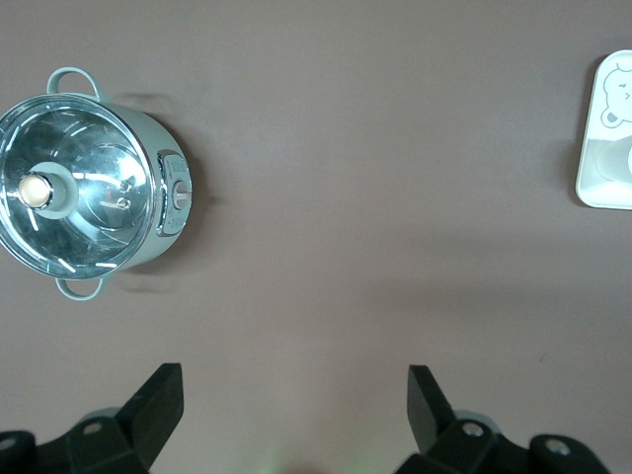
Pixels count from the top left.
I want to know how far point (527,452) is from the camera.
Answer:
About 10.1 cm from the camera.
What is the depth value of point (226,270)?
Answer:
63.9 cm, roughly.
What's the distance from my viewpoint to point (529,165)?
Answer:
Approximately 57.7 cm.
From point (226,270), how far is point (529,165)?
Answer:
They're about 50.5 cm apart.
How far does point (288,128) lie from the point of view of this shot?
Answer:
About 59.5 cm from the camera.
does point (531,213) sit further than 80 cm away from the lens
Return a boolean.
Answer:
false
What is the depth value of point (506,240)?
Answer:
59.7 cm from the camera.
